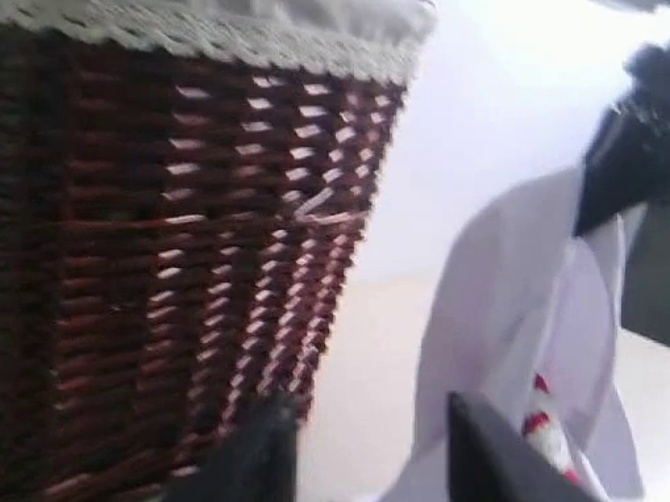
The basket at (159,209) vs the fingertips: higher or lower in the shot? Higher
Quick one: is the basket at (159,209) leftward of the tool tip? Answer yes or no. Yes
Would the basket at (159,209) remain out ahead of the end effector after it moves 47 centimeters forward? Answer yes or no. No
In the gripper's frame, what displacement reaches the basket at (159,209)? 11.6 centimeters left; 2.5 centimeters down; 24.8 centimeters forward
